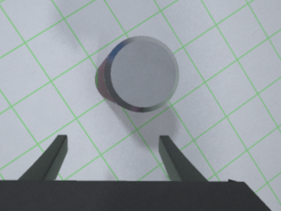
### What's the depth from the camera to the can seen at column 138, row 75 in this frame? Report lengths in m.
Around 0.158 m

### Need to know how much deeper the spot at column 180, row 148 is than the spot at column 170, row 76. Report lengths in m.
Around 0.152 m

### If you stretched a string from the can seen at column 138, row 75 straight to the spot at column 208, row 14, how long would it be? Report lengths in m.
Around 0.202 m

